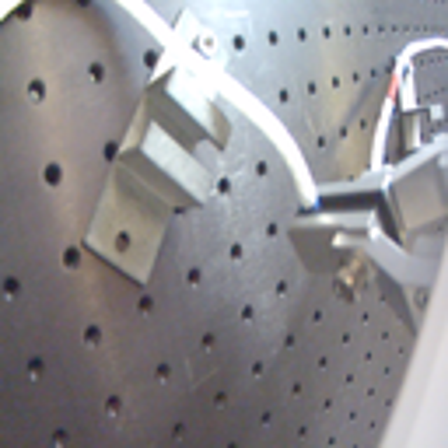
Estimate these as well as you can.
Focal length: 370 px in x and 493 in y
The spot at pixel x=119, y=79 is 0.00m above the table.
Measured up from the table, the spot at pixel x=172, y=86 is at 0.03m.
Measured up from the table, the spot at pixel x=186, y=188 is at 0.03m.
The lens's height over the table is 0.14m.
